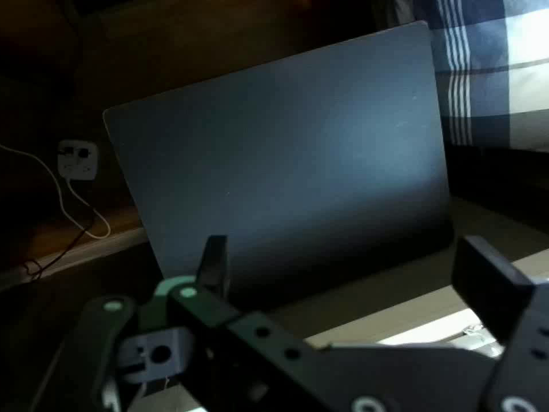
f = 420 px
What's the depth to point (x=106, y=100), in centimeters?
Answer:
That's 113.8 cm.
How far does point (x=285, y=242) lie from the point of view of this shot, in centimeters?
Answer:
Roughly 66.7 cm from the viewpoint.
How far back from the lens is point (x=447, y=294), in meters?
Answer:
Maybe 0.582 m.
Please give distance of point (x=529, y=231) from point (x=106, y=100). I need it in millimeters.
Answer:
Straight line: 1038 mm.
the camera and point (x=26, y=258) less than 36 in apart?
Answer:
no
